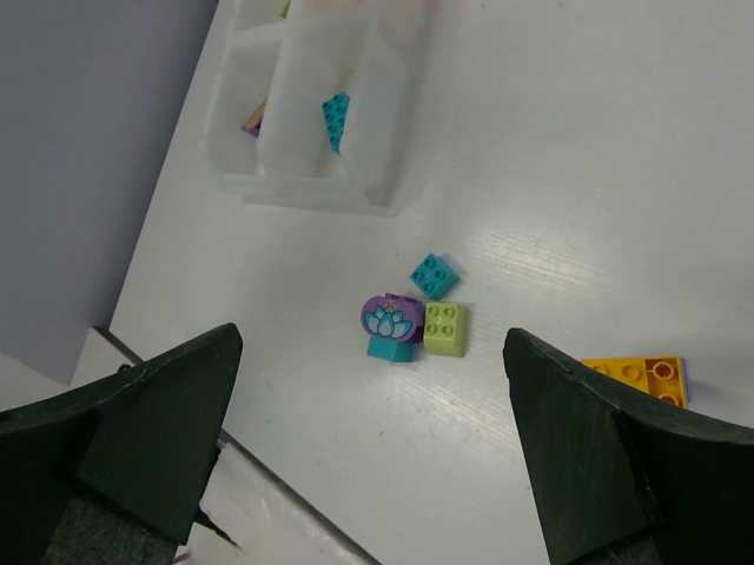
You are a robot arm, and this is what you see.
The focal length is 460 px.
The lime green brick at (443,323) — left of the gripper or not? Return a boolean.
False

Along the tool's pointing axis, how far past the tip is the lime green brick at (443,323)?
15.5cm.

